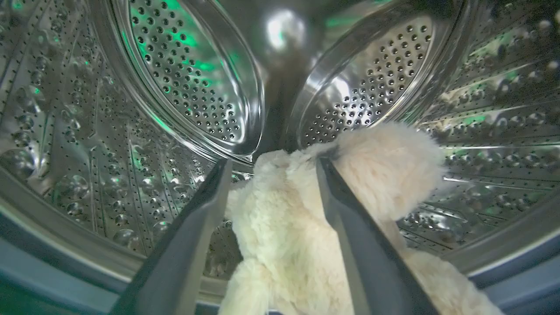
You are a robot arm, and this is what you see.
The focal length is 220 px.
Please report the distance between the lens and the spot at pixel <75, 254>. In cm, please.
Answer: 11.8 cm
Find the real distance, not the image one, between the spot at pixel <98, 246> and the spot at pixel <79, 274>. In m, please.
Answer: 0.018 m
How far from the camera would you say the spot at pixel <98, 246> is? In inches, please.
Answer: 5.1 in
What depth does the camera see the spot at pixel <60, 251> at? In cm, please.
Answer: 11.1 cm
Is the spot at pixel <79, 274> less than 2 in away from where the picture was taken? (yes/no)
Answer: no
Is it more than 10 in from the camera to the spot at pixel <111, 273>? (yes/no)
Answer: no
